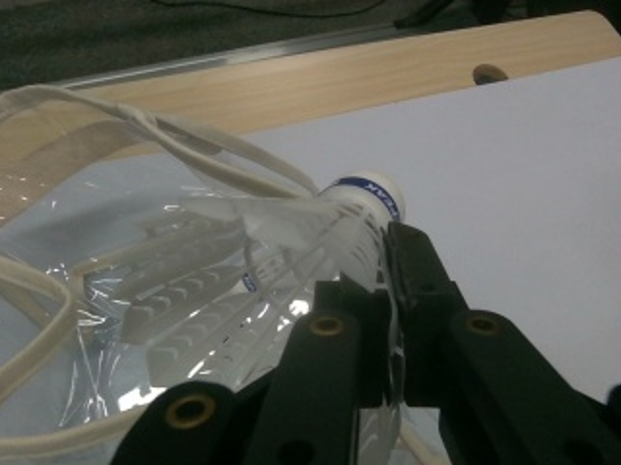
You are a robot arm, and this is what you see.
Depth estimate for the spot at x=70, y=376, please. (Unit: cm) 30.7 cm.
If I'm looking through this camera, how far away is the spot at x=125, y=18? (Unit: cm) I'd say 126.7 cm.
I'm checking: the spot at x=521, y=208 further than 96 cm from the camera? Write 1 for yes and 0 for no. 0
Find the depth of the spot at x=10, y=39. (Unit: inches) Around 46.7 in.
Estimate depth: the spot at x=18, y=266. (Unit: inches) 8.0 in.
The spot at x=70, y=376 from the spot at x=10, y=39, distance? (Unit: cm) 125.1 cm
